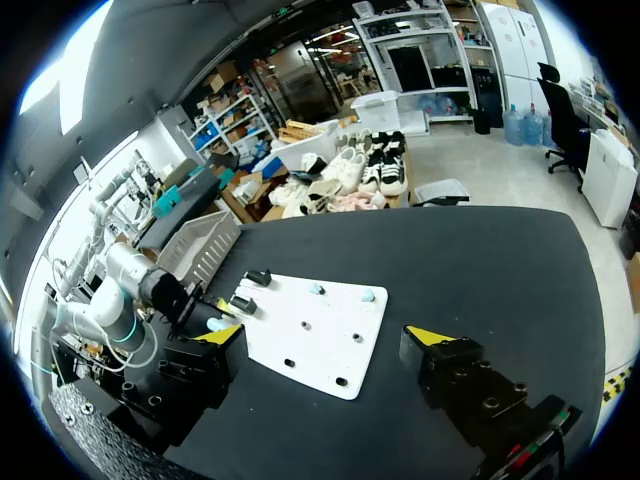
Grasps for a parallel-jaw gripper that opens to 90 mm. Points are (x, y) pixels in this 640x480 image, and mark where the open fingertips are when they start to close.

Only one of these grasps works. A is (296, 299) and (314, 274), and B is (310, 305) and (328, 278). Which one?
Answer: B

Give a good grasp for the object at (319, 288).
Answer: [[314, 300], [323, 282]]

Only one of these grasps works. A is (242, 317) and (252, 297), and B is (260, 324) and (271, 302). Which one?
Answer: A

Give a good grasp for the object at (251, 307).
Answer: [[241, 318], [252, 296]]

